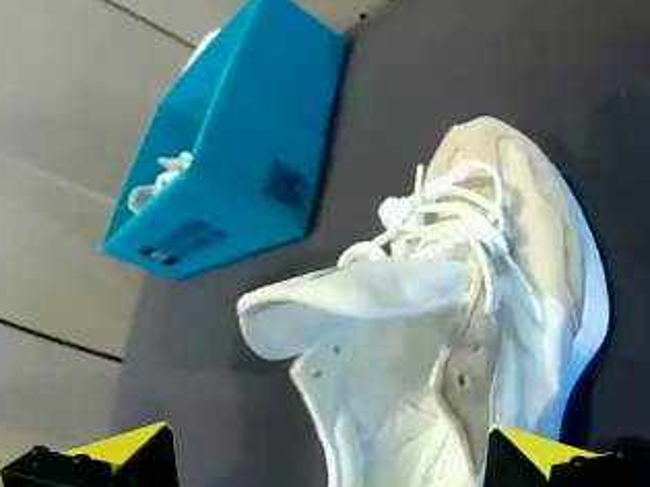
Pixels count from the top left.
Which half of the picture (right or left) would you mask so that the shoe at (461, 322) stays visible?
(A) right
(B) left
B
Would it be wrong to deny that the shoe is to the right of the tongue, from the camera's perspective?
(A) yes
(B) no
A
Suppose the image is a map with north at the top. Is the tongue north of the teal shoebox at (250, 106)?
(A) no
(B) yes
A
